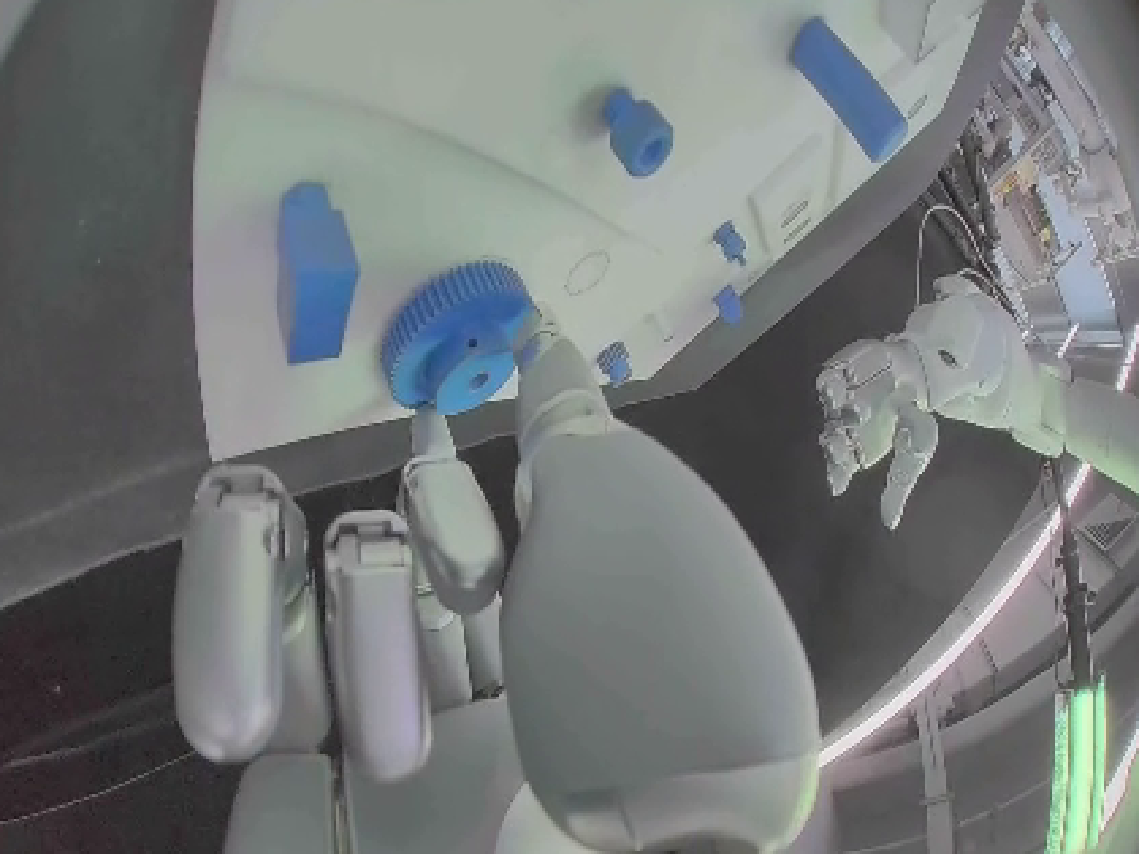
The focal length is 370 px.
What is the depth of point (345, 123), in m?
0.052
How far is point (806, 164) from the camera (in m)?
0.136
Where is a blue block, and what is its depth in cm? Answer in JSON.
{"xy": [313, 272], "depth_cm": 5.2}
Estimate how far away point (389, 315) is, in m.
0.108
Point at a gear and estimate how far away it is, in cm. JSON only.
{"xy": [456, 334], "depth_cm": 11.4}
